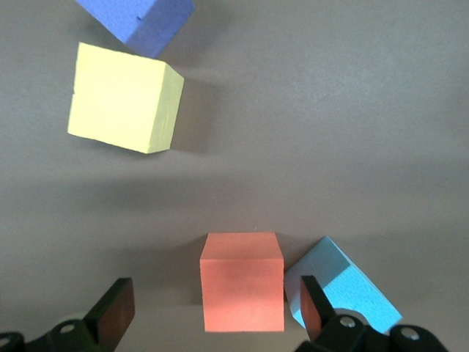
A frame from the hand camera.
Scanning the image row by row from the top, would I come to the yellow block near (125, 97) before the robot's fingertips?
Yes.
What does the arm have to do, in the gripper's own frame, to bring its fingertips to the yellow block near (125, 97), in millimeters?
The hand-frame displacement from the fingertips to the yellow block near (125, 97) is 64 mm to the left, 110 mm up and 41 mm forward.
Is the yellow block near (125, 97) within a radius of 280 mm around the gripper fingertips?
Yes.
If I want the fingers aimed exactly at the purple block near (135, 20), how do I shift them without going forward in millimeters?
55 mm to the left and 159 mm up to line up with the purple block near (135, 20).
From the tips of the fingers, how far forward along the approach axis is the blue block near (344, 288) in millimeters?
37 mm forward.
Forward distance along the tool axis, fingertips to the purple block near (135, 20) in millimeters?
About 41 mm.
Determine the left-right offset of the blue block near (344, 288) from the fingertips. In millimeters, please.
It's 90 mm to the right.
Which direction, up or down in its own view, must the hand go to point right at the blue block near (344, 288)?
Shift down.
